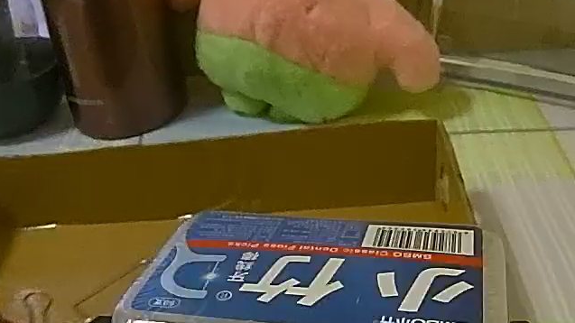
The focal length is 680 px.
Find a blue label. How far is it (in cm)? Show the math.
Position in the image: (277, 270)
Edge pixels: (155, 262), (482, 284)
Span in the image = √((482 - 155)² + (284 - 262)²) = 328 px
Physical span ≈ 6.5 cm
Distance from the camera = focal length × physical span / span in the image = 680 × 6.5 / 328 = 13.5 cm
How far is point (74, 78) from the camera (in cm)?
55.8
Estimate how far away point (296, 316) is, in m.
0.121
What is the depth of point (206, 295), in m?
0.126
